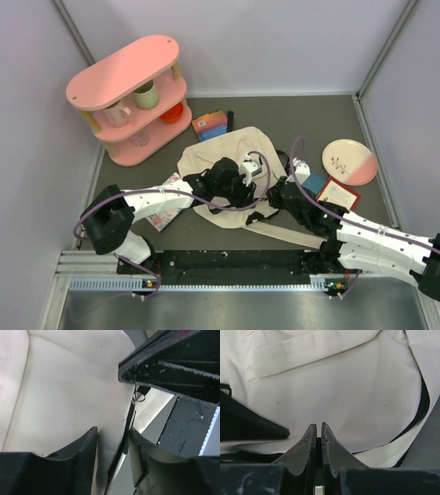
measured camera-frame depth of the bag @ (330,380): 26.0 centimetres
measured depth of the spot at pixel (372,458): 21.7 centimetres
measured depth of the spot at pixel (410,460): 22.8 centimetres
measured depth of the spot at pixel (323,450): 9.4 centimetres
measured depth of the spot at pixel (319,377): 26.4 centimetres
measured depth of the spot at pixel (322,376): 26.2 centimetres
